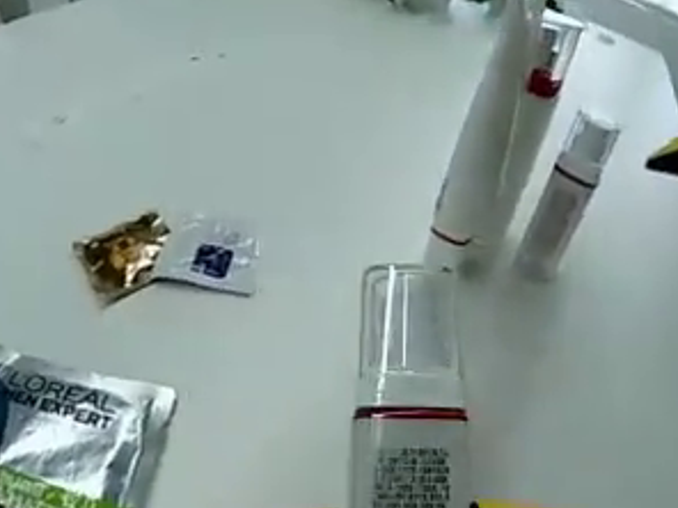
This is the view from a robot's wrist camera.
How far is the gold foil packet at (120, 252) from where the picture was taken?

29 cm

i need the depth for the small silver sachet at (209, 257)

29 cm

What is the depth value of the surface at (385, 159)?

41 cm

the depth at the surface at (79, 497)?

17 cm

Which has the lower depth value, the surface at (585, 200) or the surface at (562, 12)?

the surface at (585, 200)

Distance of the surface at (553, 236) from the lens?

29 cm

